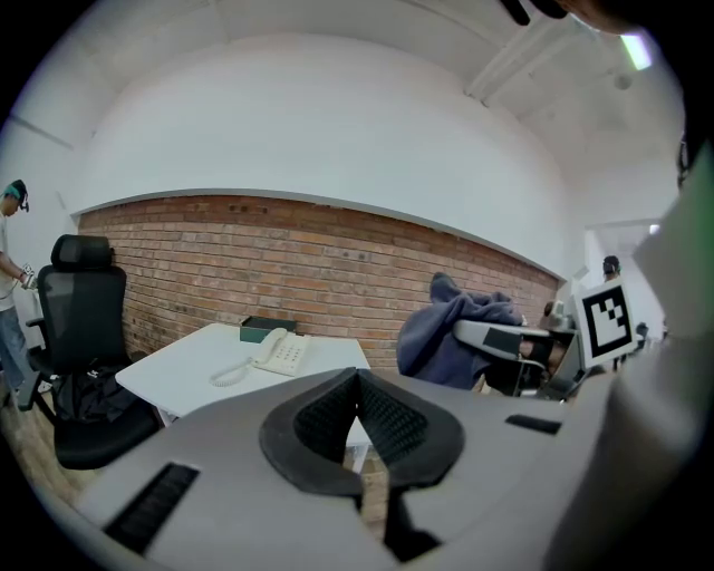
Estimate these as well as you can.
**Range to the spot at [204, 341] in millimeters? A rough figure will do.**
547 millimetres

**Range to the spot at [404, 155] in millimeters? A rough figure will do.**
730 millimetres

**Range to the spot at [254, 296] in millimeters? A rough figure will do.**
797 millimetres

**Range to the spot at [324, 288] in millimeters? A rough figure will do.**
860 millimetres

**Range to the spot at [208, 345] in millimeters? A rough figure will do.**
533 millimetres

